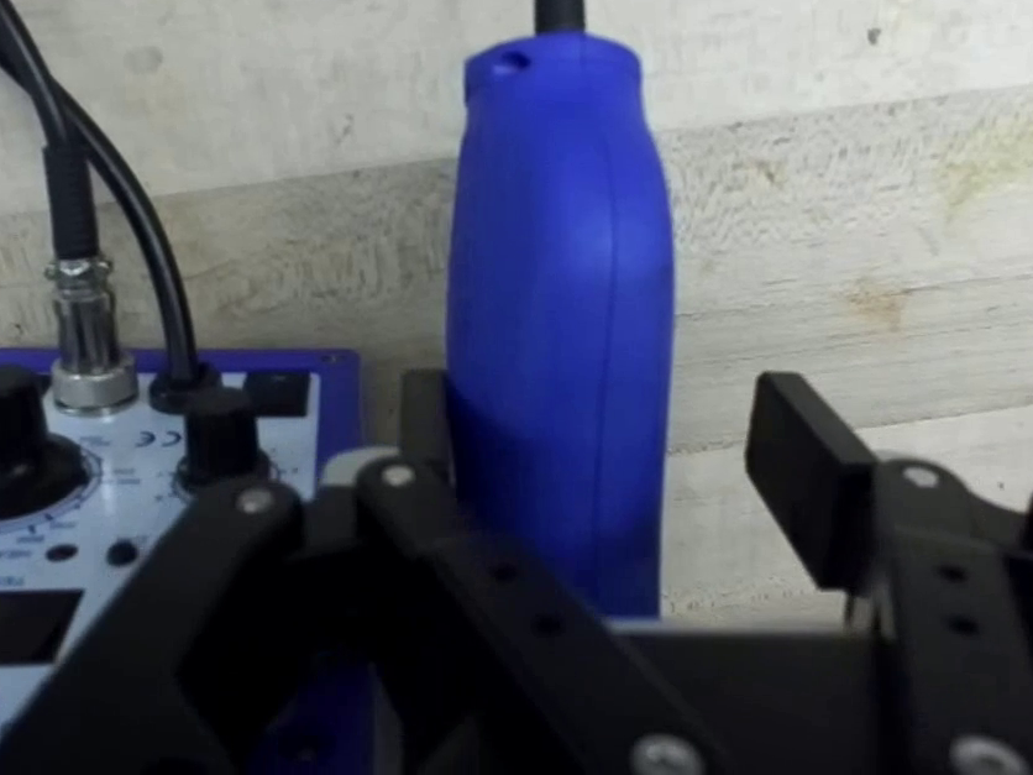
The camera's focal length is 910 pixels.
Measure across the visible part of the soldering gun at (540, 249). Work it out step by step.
Real size: about 3.8 cm
Edge pixels: (452, 246), (674, 254)
Size in pixels = sqrt((674 - 452)^2 + (254 - 246)^2) = 222 px
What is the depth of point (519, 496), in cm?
15.0
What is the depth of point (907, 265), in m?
0.246
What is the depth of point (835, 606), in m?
0.287
